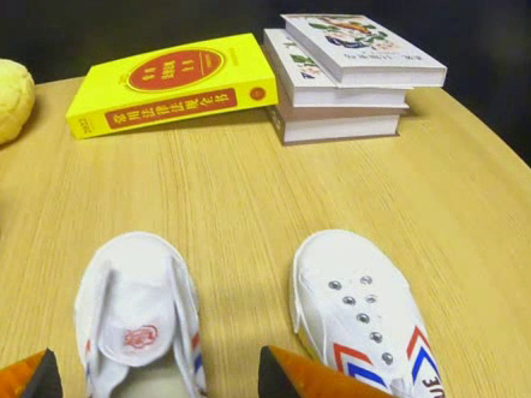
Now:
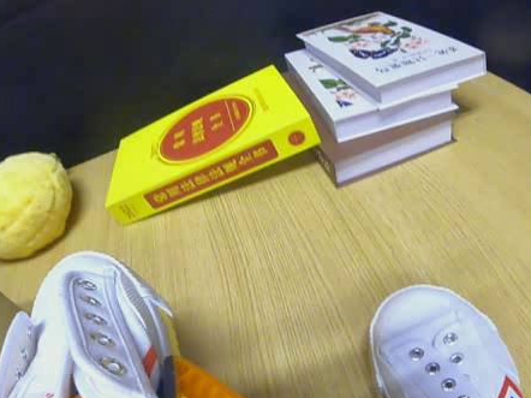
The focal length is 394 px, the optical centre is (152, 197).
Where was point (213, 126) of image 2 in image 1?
[183, 69]
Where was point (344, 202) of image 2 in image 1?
[287, 158]
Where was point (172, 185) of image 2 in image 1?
[133, 109]
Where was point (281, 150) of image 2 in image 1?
[241, 101]
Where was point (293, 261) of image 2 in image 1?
[229, 195]
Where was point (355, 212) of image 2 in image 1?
[295, 168]
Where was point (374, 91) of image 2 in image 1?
[337, 72]
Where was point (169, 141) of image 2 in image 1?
[139, 73]
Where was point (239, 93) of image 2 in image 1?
[214, 48]
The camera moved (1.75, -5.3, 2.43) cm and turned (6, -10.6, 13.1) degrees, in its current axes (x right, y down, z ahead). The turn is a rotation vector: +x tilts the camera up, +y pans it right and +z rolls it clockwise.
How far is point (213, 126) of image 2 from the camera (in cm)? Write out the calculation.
Match in image 1: (183, 69)
Lens distortion: too large to triangulate
Estimated depth ≈ 46.7 cm
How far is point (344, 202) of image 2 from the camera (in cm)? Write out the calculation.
Match in image 1: (287, 158)
Lens distortion: too large to triangulate
Estimated depth ≈ 35.5 cm
